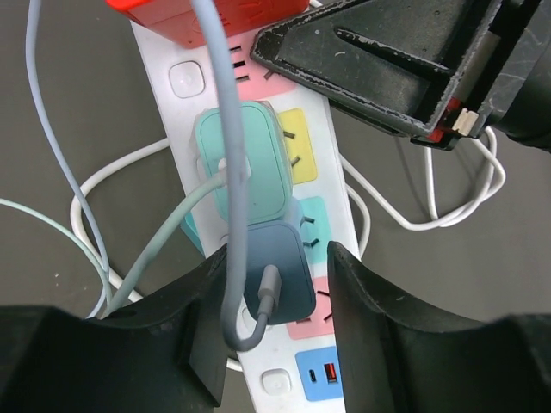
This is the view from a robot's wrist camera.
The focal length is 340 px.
How much further along its pointing direction must the tool tip go to reach the level of the teal plug at <270, 180> (meters)? Format: JSON
Answer:
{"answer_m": 0.010}
Give me the side offset to the teal plug at <270, 180>, measured from the fingertips. Report lengths in meters. Format: JSON Count left as positive.
Answer:
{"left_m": 0.005}
